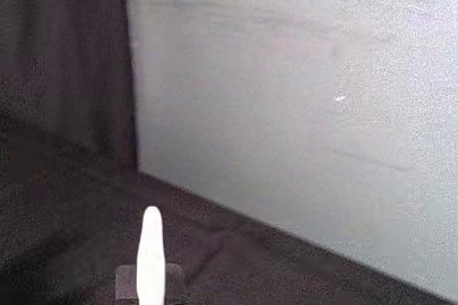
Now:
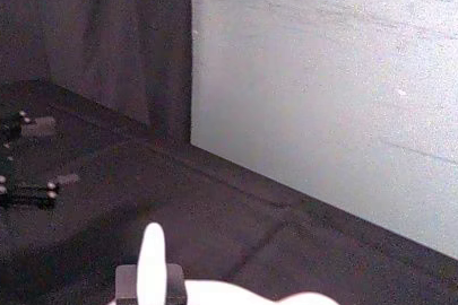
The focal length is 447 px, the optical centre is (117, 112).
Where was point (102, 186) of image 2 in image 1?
[26, 219]
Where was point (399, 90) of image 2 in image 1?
[337, 97]
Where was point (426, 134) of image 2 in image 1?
[366, 140]
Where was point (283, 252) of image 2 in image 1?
[217, 283]
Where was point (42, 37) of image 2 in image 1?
out of view
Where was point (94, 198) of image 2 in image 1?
[16, 233]
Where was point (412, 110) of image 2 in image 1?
[350, 116]
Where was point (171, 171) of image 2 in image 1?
[103, 197]
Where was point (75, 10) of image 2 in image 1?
[5, 27]
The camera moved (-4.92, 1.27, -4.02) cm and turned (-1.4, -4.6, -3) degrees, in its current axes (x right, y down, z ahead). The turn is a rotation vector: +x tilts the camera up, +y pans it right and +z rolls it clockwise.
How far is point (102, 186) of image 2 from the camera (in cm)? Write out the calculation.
Same point in image 1: (26, 219)
Lens distortion: small
With the camera's turn undone = (26, 219) rotated by (1.4, 4.6, 3) degrees = (58, 202)
Parallax in x = 58 - 102 = -44 px
Pixels from centre = 58 - 117 = -59 px
Depth = (focal length * move right - pixels from centre * move ahead) / parallax = (447 * (-4.92) - (-59) * (-4.02)) / (-44) = (-2199.24 - 237.18) / (-44) = -2436.42 / (-44) = 55.4 cm
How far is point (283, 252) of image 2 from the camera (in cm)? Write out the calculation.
Same point in image 1: (217, 283)
Lens distortion: small
With the camera's turn undone = (217, 283) rotated by (1.4, 4.6, 3) degrees = (245, 280)
Parallax in x = 245 - 283 = -38 px
Pixels from centre = 245 - 117 = 128 px
Depth = (focal length * move right - pixels from centre * move ahead) / parallax = (447 * (-4.92) - 128 * (-4.02)) / (-38) = (-2199.24 - (-514.56)) / (-38) = -1684.68 / (-38) = 44.3 cm
